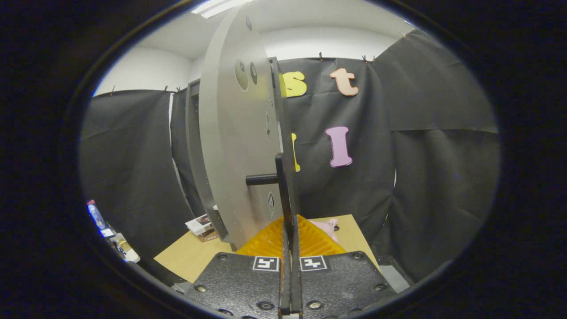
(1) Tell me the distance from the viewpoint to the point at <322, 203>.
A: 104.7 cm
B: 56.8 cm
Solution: B: 56.8 cm
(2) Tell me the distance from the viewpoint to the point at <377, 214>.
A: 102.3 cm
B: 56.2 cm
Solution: B: 56.2 cm
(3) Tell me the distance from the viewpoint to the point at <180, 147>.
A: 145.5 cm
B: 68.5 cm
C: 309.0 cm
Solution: B: 68.5 cm
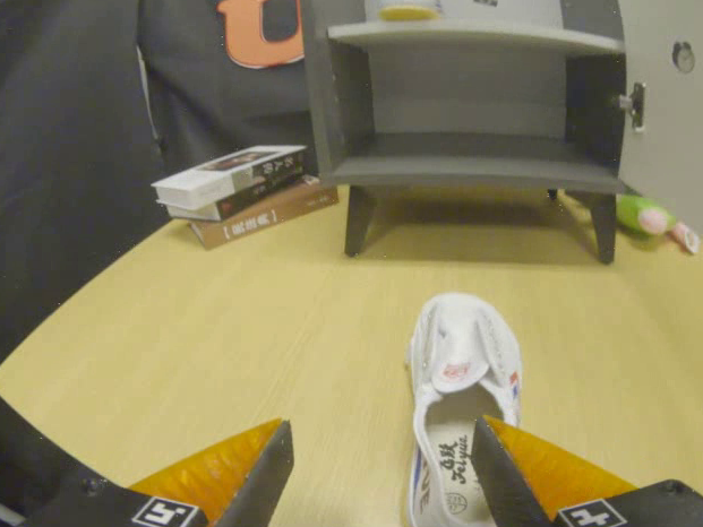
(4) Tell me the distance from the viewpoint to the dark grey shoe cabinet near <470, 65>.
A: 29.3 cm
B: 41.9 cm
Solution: B: 41.9 cm
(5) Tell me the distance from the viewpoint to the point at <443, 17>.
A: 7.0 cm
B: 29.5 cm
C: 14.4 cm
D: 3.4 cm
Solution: B: 29.5 cm
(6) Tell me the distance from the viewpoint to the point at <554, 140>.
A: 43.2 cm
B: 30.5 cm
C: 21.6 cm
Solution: A: 43.2 cm
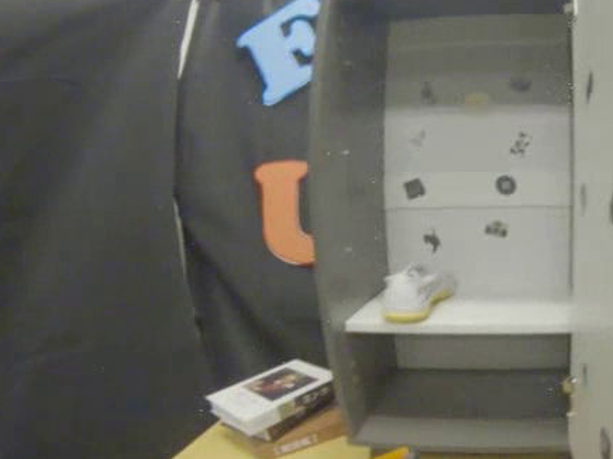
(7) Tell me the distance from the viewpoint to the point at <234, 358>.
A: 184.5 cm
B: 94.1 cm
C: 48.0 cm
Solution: B: 94.1 cm
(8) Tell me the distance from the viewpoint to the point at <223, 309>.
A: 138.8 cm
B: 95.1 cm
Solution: B: 95.1 cm
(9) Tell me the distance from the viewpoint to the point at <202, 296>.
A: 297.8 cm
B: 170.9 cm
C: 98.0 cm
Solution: C: 98.0 cm
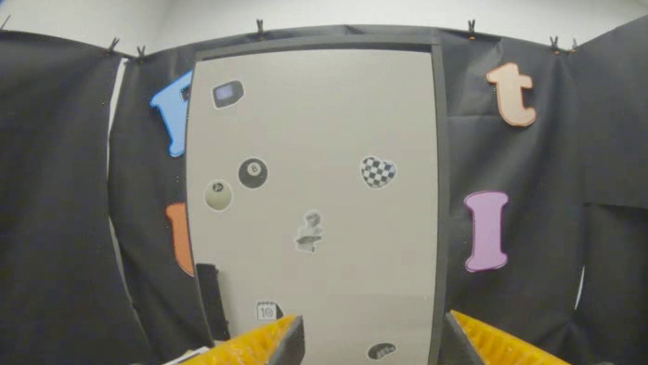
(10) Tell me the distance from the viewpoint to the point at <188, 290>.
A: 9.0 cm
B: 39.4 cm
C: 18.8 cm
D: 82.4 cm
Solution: D: 82.4 cm
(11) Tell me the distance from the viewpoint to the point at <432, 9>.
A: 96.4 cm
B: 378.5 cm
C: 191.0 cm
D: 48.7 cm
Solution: A: 96.4 cm
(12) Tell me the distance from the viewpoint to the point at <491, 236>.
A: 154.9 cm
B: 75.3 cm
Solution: B: 75.3 cm
